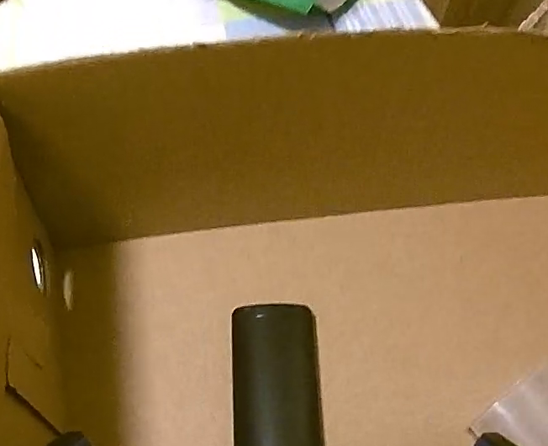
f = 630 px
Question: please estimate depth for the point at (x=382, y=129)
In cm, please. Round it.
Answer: 28 centimeters

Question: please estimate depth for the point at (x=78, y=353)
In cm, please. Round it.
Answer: 29 centimeters

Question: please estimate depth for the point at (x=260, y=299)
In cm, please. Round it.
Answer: 31 centimeters

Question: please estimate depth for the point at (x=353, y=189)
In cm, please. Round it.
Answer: 32 centimeters

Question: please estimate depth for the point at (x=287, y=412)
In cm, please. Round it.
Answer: 27 centimeters

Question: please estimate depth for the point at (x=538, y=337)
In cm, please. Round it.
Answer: 30 centimeters

